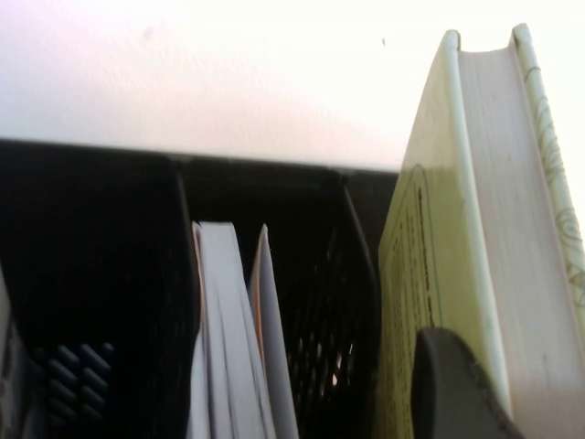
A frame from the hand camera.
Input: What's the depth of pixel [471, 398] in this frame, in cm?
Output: 8.1 centimeters.
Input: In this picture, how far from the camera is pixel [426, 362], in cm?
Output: 9.6 centimeters.
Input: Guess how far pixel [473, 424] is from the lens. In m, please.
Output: 0.074 meters.
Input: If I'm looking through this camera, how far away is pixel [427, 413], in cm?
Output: 7.8 centimeters.
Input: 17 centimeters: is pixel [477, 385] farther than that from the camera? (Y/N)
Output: N.
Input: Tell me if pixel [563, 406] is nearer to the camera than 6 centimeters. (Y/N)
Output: N.
